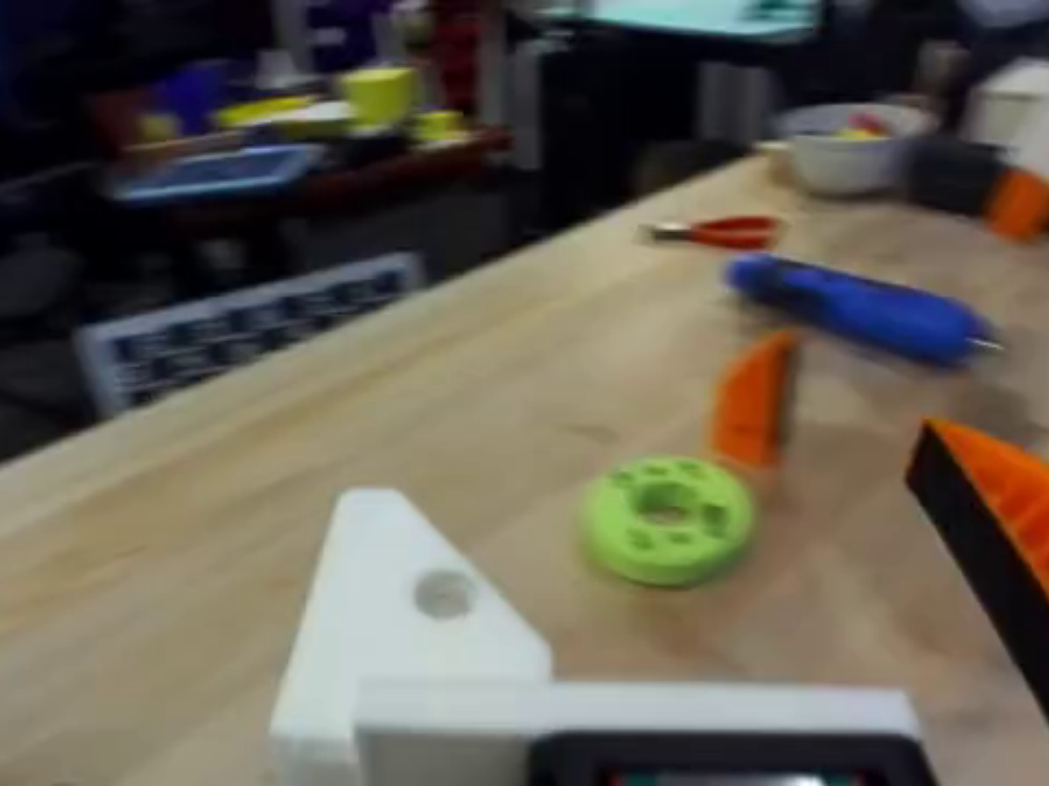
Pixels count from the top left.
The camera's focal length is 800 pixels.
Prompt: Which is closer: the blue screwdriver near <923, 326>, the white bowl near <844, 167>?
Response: The blue screwdriver is closer.

